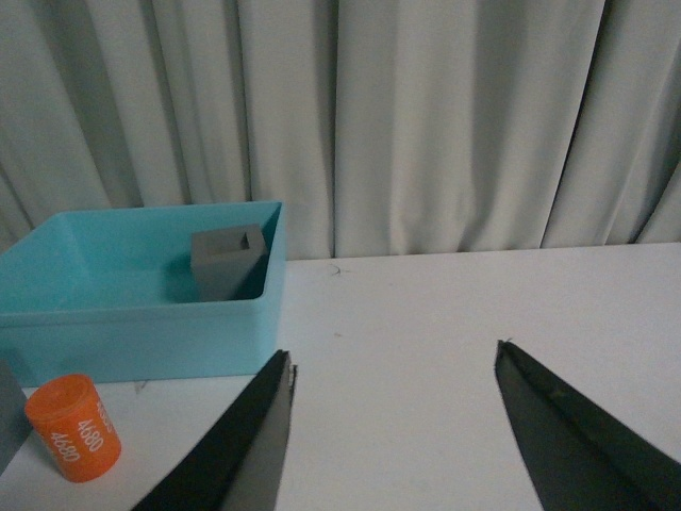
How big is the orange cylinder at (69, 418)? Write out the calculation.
Actual size ~ 9.1 cm
Edges: (51, 381), (98, 476)
Apparent size = sqrt((98 - 51)**2 + (476 - 381)**2) = 106 px
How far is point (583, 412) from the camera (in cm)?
7.4
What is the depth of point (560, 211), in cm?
62.7
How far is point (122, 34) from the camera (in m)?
0.463
